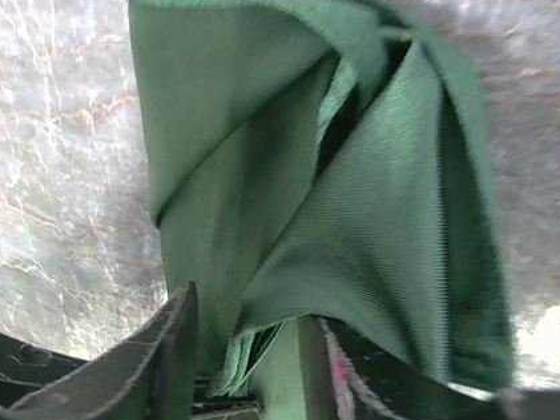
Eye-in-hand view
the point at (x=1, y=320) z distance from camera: 28.9 centimeters
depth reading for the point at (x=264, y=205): 15.3 centimeters
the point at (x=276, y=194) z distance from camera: 14.9 centimeters
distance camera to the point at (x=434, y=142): 11.9 centimeters
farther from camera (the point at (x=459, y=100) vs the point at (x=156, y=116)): The point at (x=156, y=116)
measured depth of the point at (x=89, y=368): 8.7 centimeters
